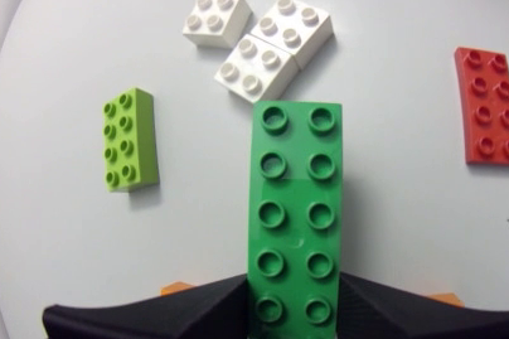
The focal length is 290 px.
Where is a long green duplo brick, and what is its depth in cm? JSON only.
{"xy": [296, 148], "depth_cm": 9.5}
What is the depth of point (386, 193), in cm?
13.8
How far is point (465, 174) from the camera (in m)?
0.13
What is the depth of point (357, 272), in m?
0.14
